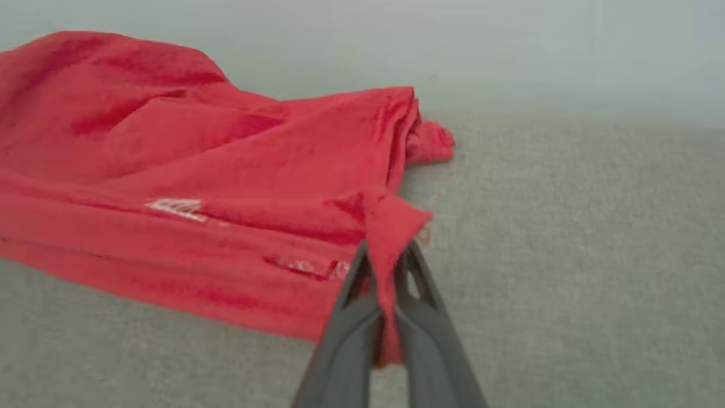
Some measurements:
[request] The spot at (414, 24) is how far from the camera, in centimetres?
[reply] 38.7
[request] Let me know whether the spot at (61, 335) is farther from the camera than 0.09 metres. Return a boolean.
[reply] True
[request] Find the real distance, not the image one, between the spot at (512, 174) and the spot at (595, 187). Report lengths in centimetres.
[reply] 4.9
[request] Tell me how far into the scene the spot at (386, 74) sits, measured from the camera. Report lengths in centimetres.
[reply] 43.5
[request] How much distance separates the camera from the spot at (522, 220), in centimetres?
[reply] 21.6
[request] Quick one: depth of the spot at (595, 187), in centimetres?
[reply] 23.0
